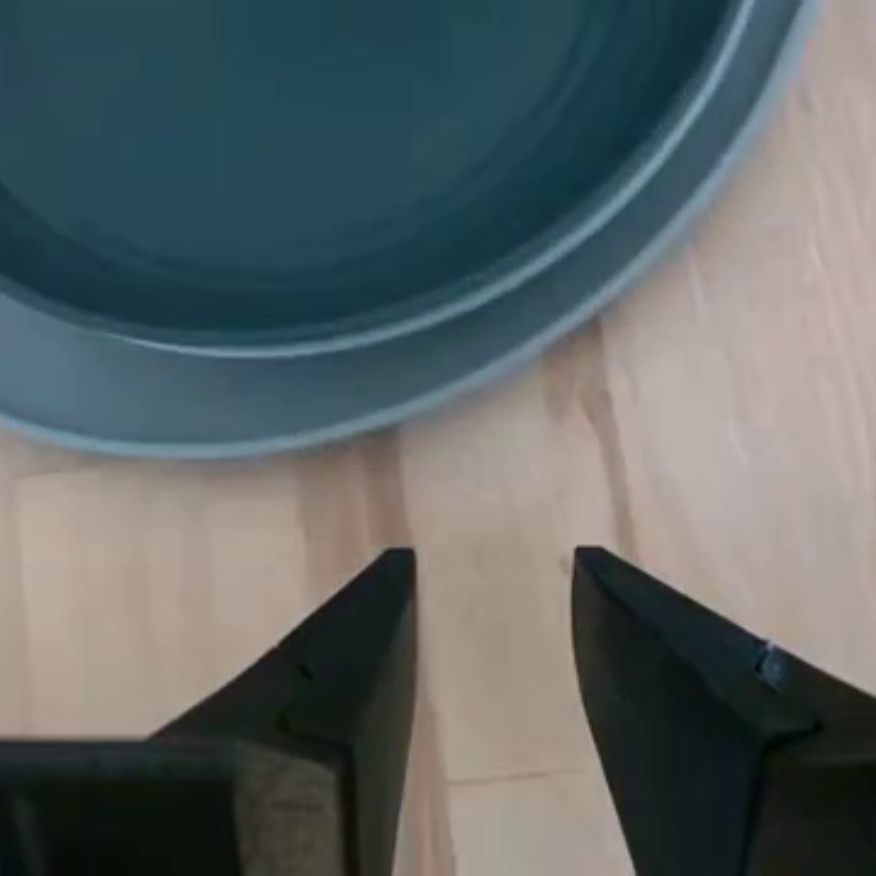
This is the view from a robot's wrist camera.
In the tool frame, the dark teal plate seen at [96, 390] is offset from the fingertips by 3.3 inches to the left, 0.2 inches up and 3.0 inches forward.
